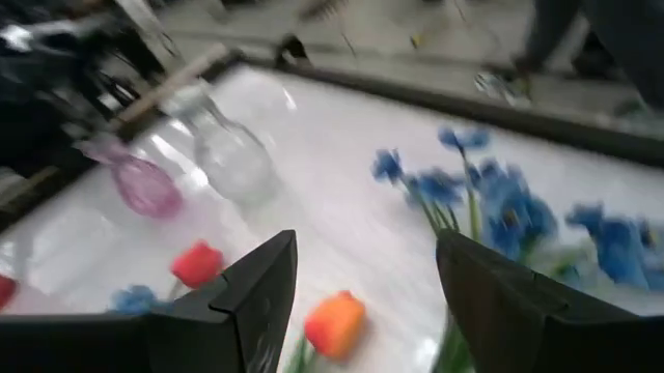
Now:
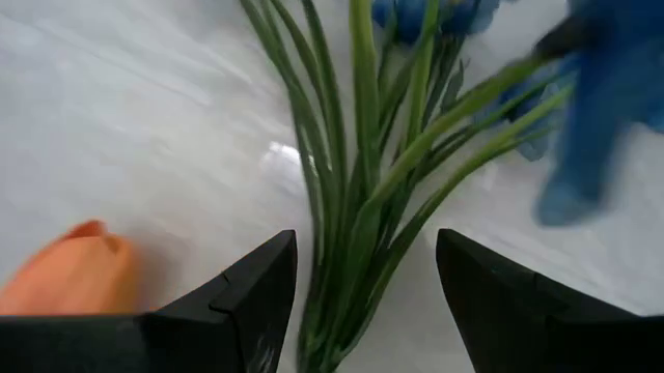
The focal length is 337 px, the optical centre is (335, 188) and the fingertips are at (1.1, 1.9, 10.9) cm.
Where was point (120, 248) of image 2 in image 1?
[358, 303]
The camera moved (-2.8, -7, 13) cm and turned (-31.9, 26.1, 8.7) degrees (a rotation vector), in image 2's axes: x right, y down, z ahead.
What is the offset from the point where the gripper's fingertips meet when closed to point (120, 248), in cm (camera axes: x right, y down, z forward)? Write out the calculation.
Match in image 1: (358, 303)
Lens distortion: small
With the camera's turn undone = (358, 303) rotated by (31.9, -26.1, -8.7) degrees = (199, 116)
Disparity in y = 116 - 248 = -132 px
Pixels from centre = 116 - 188 = -72 px
Depth = (focal length * move down - pixels from centre * move ahead) / disparity = (337 * (-7) - (-72) * 13) / (-132) = (-2359 - (-936)) / (-132) = -1423 / (-132) = 10.8 cm
Right of the camera = (x - centre x) * depth / focal length = (120 - 335) * 10.8 / 337 = -6.9 cm
Down from the camera = (y - centre y) * depth / focal length = (248 - 188) * 10.8 / 337 = 1.9 cm
Offset = (right, down, depth) - fingertips = (-6.9, 1.9, 10.8) - (1.1, 1.9, 10.9) = (-8.0, 0.0, -0.1) cm
If I closed now, would that point be between the fingertips? no
